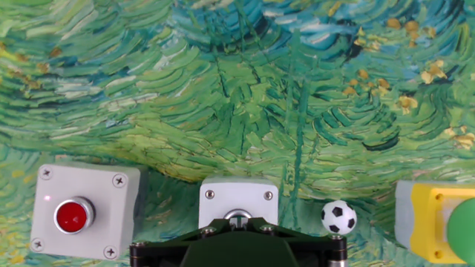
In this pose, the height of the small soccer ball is 3.4 cm.
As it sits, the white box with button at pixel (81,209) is 9.3 cm tall.
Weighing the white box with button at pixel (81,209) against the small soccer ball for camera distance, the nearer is the white box with button.
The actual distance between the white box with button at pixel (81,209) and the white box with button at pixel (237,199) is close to 12.7 cm.
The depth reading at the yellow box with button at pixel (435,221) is 30.9 cm.
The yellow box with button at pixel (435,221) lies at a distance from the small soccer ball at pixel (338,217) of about 8.6 cm.
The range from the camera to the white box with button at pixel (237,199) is 29.4 cm.
